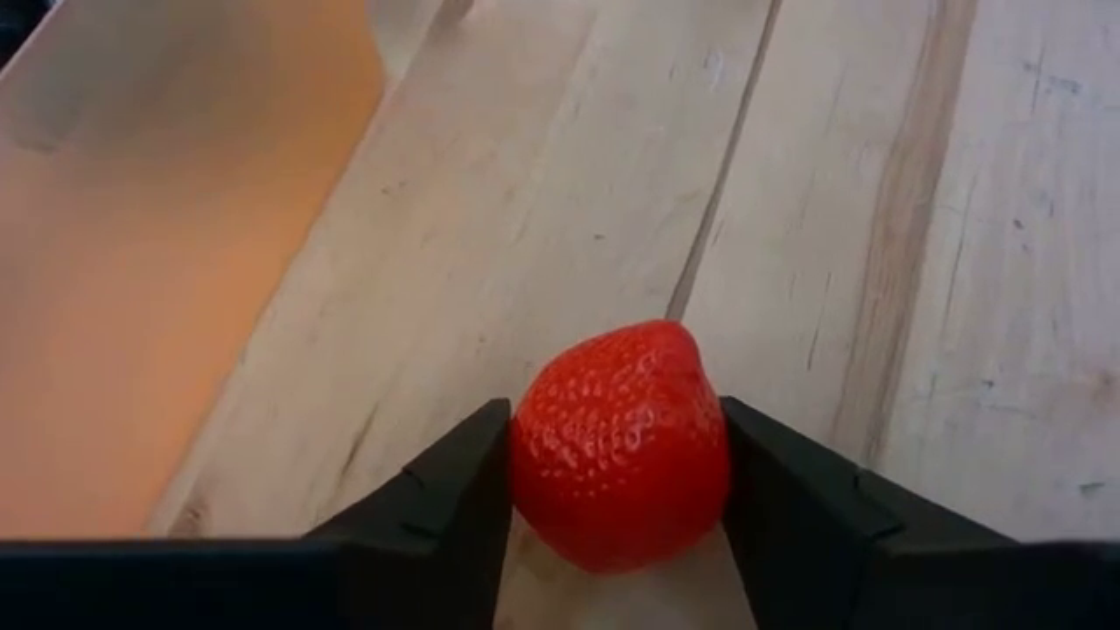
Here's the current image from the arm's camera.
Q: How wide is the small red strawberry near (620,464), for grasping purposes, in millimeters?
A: 34 millimeters.
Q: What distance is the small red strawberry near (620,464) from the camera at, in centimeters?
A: 7.8 centimeters.
